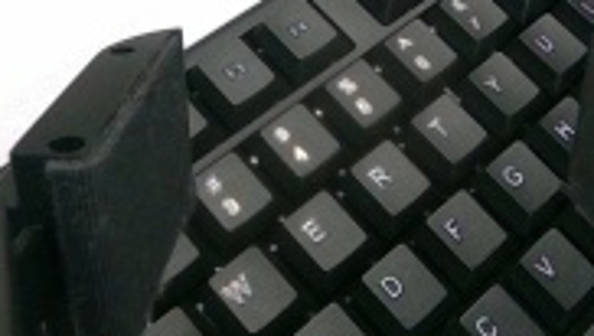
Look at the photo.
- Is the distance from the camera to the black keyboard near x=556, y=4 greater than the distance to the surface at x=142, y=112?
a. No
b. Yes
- b
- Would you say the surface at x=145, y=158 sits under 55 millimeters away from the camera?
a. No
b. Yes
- a
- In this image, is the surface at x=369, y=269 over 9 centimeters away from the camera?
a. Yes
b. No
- a
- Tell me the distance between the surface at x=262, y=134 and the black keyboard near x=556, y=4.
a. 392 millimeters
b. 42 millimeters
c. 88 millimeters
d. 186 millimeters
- c
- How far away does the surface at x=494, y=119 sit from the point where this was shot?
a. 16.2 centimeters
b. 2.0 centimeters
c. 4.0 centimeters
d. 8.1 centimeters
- a
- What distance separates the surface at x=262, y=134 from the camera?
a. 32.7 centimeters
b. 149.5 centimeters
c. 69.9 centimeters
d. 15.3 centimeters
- d
